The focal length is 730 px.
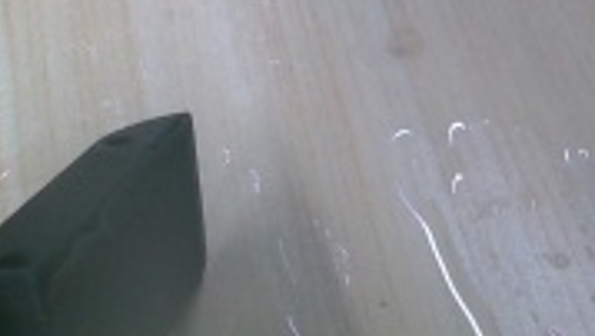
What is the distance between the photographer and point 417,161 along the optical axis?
0.11 m

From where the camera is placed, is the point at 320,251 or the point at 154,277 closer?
the point at 154,277

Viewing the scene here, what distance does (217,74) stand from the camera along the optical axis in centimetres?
11.9

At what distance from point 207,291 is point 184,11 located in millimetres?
49

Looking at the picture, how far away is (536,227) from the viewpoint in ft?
0.33

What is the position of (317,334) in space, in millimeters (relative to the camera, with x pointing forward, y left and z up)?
(99, -3, -22)

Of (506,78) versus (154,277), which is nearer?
(154,277)

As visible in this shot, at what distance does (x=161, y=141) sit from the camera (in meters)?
0.08

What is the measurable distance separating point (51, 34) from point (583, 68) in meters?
0.09

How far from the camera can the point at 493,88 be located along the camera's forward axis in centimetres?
11.1

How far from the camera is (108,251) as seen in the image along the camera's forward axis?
0.07m

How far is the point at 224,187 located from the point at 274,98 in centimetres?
1.6

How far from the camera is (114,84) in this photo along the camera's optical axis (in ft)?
0.40

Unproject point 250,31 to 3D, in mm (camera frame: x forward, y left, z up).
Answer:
(122, 7, 23)

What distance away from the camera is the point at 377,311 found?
0.10 metres

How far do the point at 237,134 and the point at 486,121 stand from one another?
1.51 inches

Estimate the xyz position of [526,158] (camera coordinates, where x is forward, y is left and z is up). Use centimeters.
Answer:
(10.5, -3.4, 0.1)

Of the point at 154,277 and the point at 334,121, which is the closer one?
the point at 154,277

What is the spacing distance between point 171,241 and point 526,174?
52mm

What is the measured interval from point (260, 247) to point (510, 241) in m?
0.04

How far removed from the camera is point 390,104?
0.11 m
